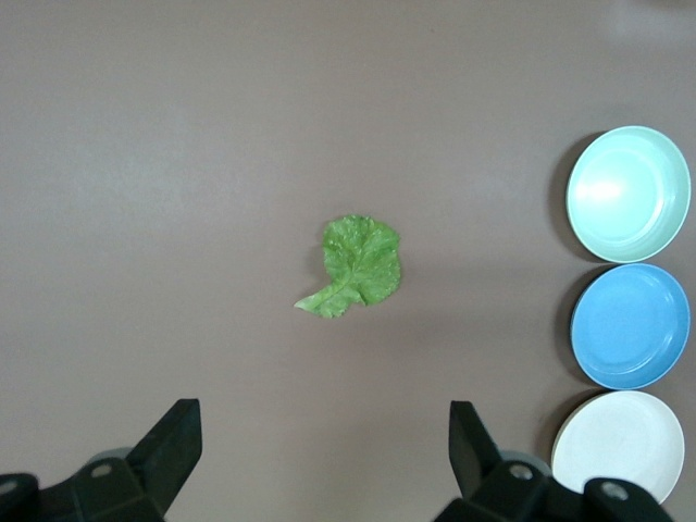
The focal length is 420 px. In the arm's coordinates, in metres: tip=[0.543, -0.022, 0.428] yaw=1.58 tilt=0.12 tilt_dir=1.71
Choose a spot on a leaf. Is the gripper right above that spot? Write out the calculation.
Leaf: pixel (361, 256)
Where the gripper would land: (307, 288)
Error right in the picture: about 0.076 m
Error up in the picture: about 0.045 m
Picture right, in the arm's axes = (cos(yaw), sin(yaw)) = (cos(1.58), sin(1.58)) = (-0.009, 1.000)
Picture up, in the arm's axes = (-sin(yaw), cos(yaw)) = (-1.000, -0.009)
Move = error right * picture right + error up * picture up = 0.076 * (-0.009, 1.000) + 0.045 * (-1.000, -0.009) = (-0.046, 0.076) m
New position = tip + move = (0.543, -0.022) + (-0.046, 0.076) = (0.497, 0.054) m
Length of the move = sqrt((-0.046)^2 + 0.076^2) = 0.089 m
Lined up (within 0.02 m)? 0.089 >= 0.02, so no
